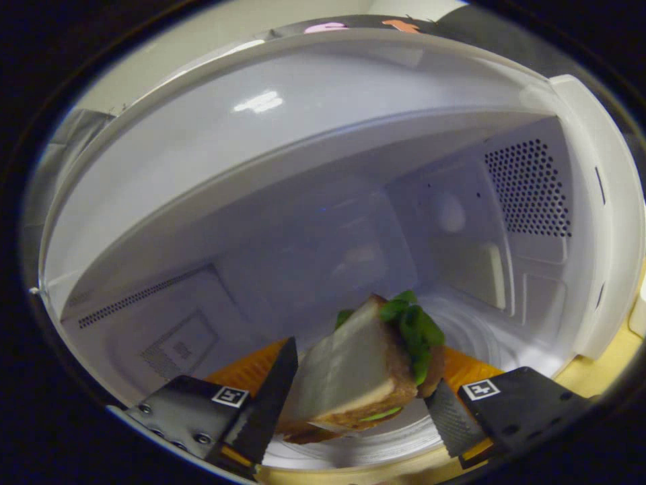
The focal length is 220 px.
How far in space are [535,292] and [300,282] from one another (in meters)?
0.33

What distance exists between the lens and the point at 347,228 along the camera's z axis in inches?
13.86

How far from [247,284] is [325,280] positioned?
132 millimetres

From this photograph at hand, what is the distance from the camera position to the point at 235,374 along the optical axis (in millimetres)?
90

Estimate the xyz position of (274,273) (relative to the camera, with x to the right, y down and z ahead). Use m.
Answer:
(-0.081, 0.057, 0.351)

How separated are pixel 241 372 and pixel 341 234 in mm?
287

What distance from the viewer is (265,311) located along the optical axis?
356 millimetres

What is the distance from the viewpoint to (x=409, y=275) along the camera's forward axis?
1.233 ft

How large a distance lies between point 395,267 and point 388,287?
44 millimetres

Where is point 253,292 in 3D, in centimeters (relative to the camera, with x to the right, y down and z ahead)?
(-11.9, 9.3, 35.0)

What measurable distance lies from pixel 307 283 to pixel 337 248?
85mm

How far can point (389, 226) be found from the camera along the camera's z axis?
14.16 inches

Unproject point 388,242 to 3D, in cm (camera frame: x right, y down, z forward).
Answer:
(11.2, 0.0, 36.5)

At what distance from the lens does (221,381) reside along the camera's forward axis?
0.264 feet

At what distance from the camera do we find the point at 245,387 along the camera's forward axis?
0.255 feet

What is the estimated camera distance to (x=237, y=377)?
8.7 cm

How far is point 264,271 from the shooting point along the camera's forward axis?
348 millimetres
